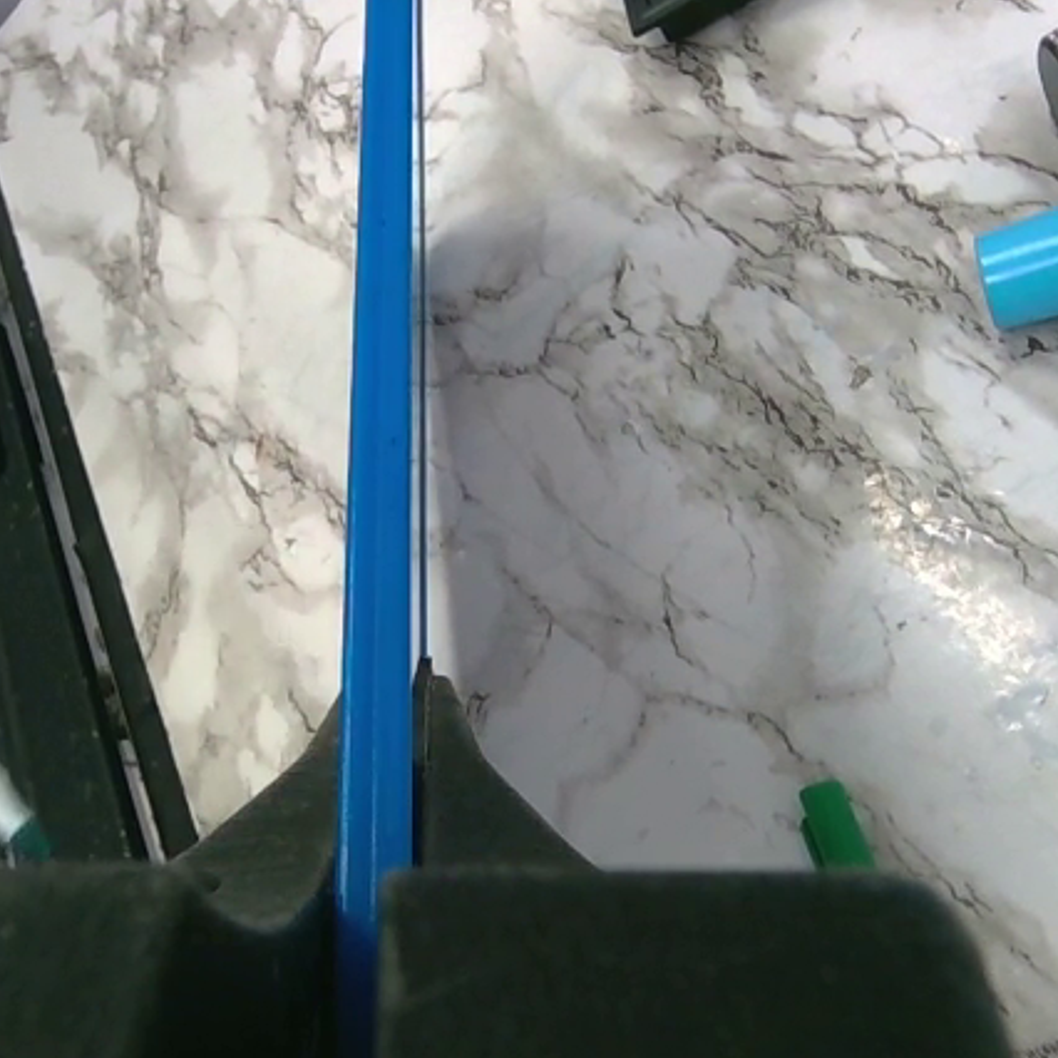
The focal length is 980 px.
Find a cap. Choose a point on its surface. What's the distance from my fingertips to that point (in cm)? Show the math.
Where the fingertips would meet: pixel (403, 698), depth ≈ 14.9 cm
Cap: pixel (1029, 271), depth ≈ 23.3 cm
Ahead = object depth - fingertip depth = 23.3 - 14.9 = 8.4 cm
Right of the fingertips ≈ 14.7 cm
Down from the fingertips ≈ -9.1 cm
Total distance = √(ahead² + right² + down²) = √(8.4² + 14.7² + (-9.1)²) = 19.2 cm
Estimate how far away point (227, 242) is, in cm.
45.4
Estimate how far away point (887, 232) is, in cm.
28.1
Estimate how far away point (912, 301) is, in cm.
27.1
